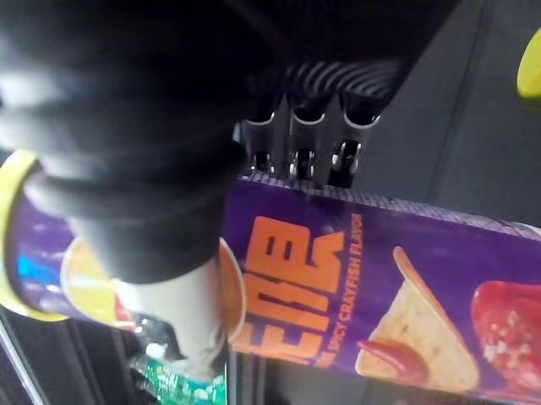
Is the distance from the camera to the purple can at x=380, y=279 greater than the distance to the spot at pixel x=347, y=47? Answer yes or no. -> yes
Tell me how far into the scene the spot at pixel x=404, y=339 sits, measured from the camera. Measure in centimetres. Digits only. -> 9.2
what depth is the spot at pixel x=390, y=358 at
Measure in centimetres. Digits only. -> 9.4
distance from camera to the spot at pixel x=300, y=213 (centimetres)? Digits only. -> 9.7
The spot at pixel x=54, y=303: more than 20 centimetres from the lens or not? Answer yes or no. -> no
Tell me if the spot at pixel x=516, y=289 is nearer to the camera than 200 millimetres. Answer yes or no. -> yes
